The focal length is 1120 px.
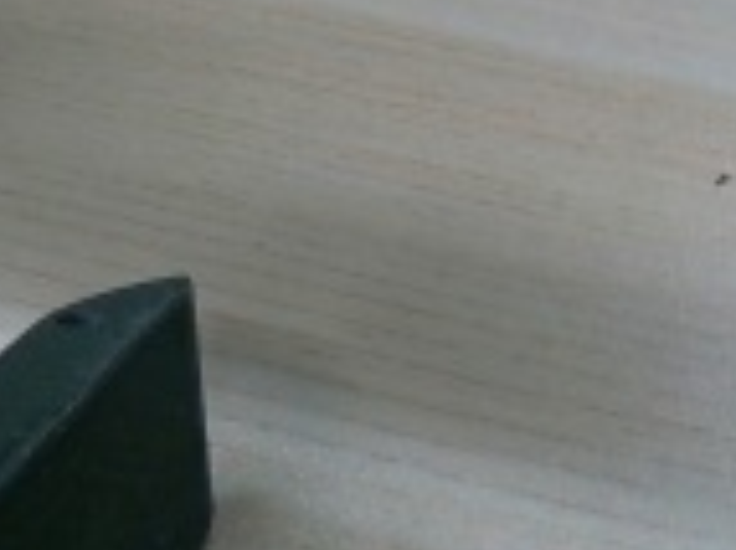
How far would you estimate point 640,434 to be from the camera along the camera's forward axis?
0.10 meters

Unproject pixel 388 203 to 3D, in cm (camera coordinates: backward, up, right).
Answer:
(-12.0, 0.8, 0.3)

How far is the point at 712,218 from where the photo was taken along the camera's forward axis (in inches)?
4.44

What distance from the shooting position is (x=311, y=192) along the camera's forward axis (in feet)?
0.40

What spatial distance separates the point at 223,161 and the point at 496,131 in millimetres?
30

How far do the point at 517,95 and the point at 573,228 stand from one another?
1.8 centimetres

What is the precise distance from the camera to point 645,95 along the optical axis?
12.1cm

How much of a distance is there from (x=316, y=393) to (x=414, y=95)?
0.120ft

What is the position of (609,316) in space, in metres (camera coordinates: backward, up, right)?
(-0.109, -0.004, 0.024)

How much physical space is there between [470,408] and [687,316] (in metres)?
0.02

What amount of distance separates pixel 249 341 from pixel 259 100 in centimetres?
3.0

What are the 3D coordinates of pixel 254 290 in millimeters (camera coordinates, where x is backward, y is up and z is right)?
(-117, -2, -11)

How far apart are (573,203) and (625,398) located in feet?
0.07

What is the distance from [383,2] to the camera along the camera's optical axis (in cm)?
13.3

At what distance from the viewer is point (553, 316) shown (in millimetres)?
110

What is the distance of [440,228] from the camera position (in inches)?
4.61

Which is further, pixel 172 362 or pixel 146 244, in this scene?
pixel 146 244

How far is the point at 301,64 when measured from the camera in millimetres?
130

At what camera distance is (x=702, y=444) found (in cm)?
10.2

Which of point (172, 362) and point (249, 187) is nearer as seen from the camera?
point (172, 362)
